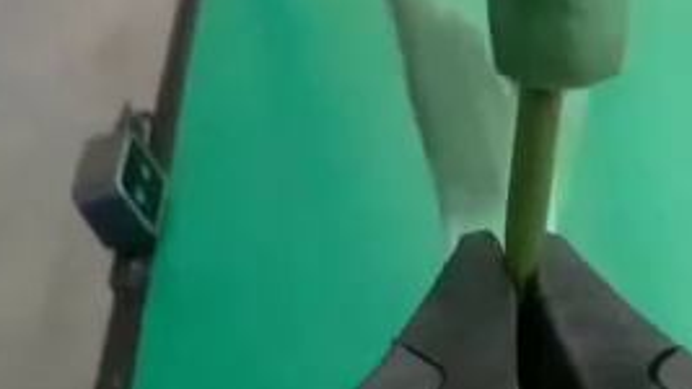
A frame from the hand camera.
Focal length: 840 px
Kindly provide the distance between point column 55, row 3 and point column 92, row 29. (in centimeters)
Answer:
24.1 cm
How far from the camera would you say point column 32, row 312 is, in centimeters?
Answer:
That's 166.4 cm.
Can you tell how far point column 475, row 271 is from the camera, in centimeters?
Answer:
Its depth is about 9.2 cm.
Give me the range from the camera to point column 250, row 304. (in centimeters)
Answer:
That's 43.0 cm.
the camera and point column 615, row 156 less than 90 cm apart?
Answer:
Yes
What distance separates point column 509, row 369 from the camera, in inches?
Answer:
Roughly 2.8 in from the viewpoint.
